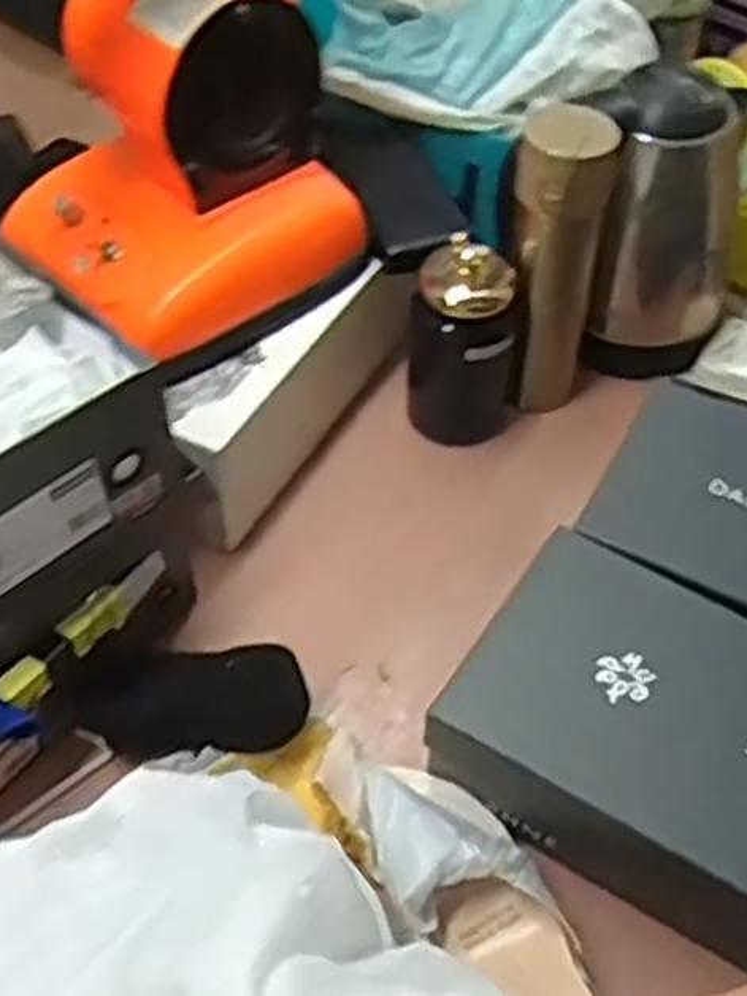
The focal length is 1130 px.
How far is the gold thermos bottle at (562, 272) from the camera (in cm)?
84.0
